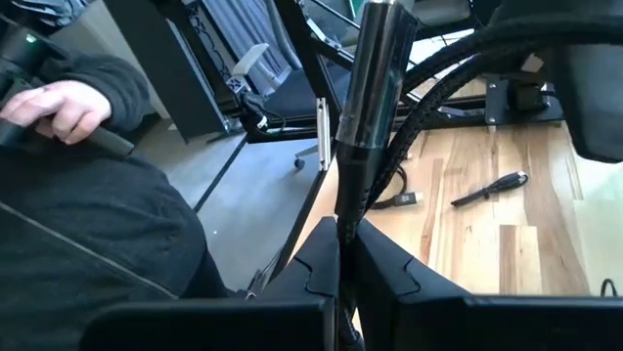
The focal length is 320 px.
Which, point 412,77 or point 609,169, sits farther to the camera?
point 609,169

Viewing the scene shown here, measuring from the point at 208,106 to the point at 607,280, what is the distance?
9.676 ft

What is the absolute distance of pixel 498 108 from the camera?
571 mm

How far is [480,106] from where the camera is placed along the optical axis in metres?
0.613

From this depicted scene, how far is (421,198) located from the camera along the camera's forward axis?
528mm

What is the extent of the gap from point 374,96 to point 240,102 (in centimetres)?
74.8

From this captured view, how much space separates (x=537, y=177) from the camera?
18.51 inches

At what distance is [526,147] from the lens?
51.5 cm

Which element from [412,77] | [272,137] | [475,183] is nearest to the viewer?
[412,77]

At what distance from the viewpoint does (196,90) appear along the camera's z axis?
2.813 meters

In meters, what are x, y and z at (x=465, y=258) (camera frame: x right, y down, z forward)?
(0.211, 0.114, 0.430)

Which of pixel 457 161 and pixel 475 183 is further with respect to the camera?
pixel 457 161

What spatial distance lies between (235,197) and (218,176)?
0.387 metres

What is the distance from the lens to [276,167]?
227.1 centimetres

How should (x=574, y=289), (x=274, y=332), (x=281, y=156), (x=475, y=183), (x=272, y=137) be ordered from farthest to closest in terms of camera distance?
(x=281, y=156) → (x=272, y=137) → (x=475, y=183) → (x=574, y=289) → (x=274, y=332)

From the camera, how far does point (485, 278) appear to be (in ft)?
1.319

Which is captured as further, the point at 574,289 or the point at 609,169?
the point at 609,169

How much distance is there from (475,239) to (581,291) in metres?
0.125

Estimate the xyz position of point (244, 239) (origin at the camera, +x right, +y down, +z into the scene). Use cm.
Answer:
(-39.7, 37.5, 187.8)

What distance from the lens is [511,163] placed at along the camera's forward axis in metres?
0.504

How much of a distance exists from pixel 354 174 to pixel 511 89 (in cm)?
60.1

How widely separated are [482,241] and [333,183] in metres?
0.292

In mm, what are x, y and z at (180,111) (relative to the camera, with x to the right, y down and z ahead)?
(-1250, -607, 3035)
